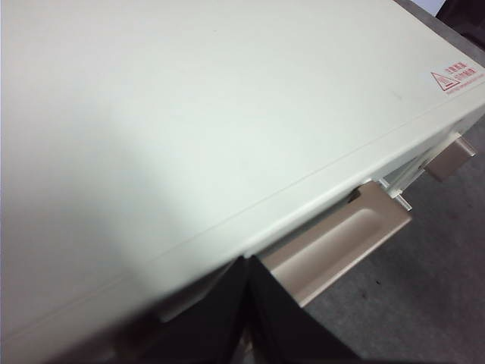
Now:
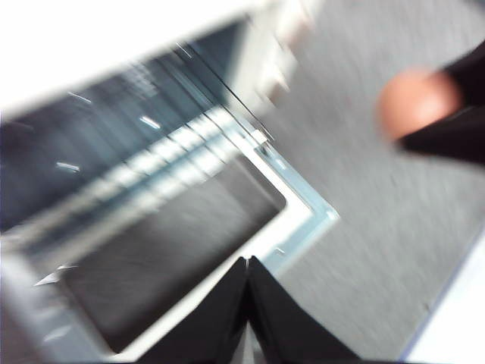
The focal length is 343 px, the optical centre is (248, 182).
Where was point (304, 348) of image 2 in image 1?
on the gripper
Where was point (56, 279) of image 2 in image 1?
out of view
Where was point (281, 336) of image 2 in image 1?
on the gripper
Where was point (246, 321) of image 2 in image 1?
on the gripper
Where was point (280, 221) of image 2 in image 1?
out of view
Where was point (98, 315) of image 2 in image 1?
out of view
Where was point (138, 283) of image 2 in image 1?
out of view
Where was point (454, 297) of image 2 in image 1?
out of view
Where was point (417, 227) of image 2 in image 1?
out of view
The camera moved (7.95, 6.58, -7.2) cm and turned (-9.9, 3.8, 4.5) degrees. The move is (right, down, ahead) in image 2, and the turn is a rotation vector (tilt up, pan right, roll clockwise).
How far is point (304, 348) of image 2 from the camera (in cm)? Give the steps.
Match in image 1: it moves with the camera, so can't triangulate
Depth by eye ~ 6.7 cm
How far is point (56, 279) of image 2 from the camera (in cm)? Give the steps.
Match in image 1: out of view, so can't triangulate
Depth by eye ~ 32.5 cm
